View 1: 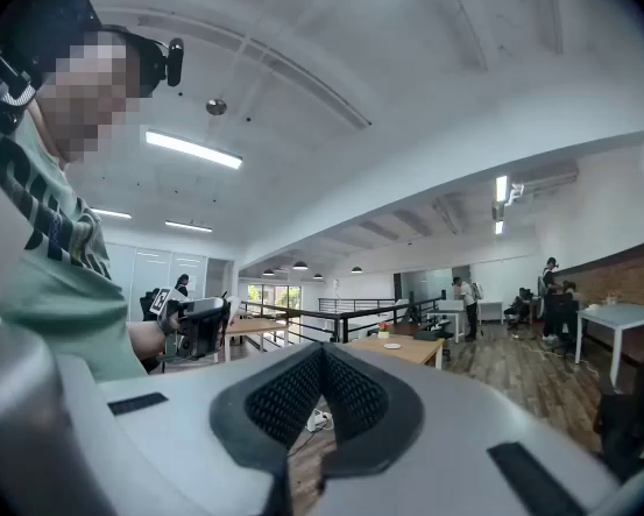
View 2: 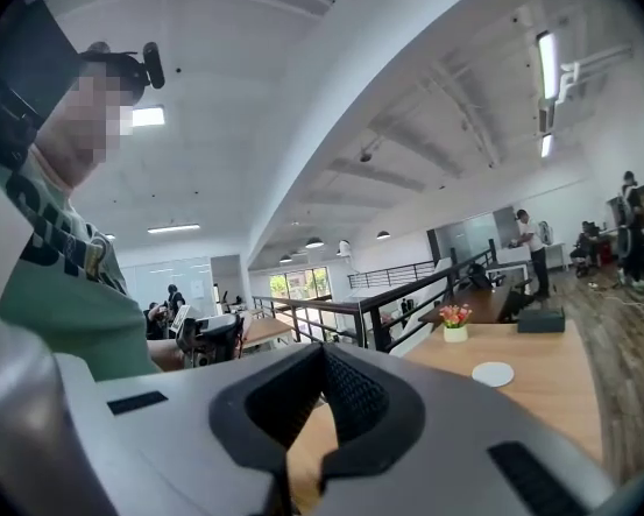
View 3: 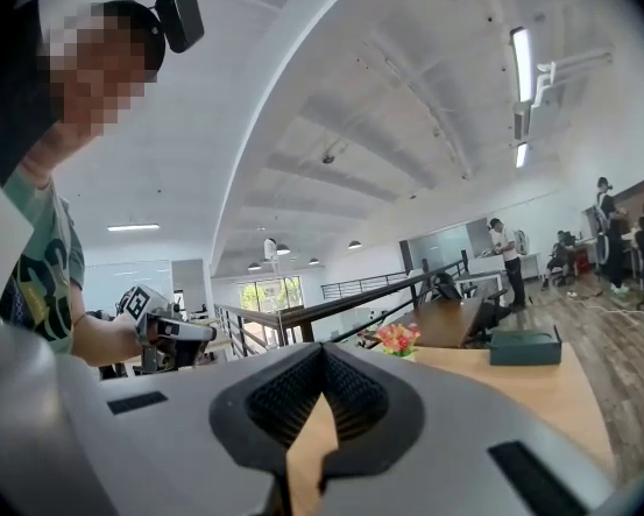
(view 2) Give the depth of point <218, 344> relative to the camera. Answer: Around 0.30 meters.
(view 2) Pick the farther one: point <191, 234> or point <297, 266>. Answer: Point <297, 266> is further away.
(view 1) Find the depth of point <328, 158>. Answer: 2.62 meters from the camera.
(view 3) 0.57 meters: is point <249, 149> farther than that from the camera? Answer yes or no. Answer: yes
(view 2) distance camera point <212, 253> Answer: 4.68 meters.
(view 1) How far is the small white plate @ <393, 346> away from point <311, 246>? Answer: Straight line: 6.77 meters.
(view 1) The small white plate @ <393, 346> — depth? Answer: Estimated at 1.46 meters.
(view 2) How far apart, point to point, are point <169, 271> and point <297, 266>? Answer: Around 4.74 meters.
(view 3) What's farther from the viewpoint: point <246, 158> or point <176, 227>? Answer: The more distant is point <176, 227>.
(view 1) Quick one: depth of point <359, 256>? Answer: Estimated at 8.73 meters.
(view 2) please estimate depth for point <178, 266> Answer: About 4.16 meters from the camera.
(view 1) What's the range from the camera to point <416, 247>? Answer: Roughly 7.06 meters from the viewpoint.
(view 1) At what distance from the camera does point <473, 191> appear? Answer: I'd say 3.19 meters.
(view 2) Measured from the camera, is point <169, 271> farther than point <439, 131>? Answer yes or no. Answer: yes
